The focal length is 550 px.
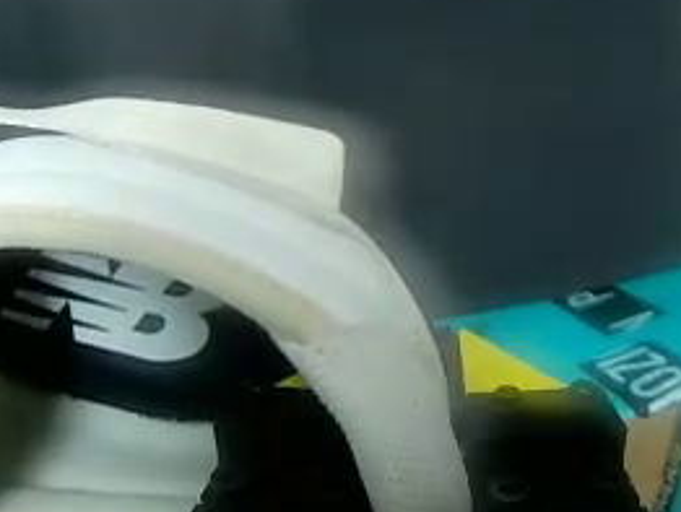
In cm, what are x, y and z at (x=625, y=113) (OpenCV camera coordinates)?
(21.5, -10.2, 36.5)

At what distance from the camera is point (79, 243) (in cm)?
7.6

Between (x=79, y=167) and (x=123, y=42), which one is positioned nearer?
(x=79, y=167)

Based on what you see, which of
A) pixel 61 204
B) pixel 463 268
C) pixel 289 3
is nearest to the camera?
pixel 61 204

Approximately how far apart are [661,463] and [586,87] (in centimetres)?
40.2

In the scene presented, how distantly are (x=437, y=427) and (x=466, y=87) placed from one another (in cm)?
31.1

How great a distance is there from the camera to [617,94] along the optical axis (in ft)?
1.182

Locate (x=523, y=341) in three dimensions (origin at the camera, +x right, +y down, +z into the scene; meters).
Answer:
(0.121, 0.062, 0.358)

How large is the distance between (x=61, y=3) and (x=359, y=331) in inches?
13.71

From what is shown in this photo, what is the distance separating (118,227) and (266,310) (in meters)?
0.024

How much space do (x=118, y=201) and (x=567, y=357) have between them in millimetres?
316

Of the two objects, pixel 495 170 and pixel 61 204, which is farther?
pixel 495 170

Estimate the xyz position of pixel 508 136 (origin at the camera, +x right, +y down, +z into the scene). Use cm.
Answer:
(11.7, -8.2, 36.5)

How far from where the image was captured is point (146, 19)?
0.321 metres

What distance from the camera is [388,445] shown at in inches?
3.11

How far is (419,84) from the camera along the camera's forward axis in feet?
1.142

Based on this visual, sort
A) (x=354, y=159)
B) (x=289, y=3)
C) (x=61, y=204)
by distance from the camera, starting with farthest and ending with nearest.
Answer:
(x=354, y=159) → (x=289, y=3) → (x=61, y=204)

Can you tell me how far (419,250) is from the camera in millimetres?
388

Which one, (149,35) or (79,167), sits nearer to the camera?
(79,167)

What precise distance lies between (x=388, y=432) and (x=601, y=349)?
296mm

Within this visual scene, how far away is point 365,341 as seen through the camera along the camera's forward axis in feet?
0.269

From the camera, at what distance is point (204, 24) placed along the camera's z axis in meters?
0.325

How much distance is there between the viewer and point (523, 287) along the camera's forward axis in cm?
40.6
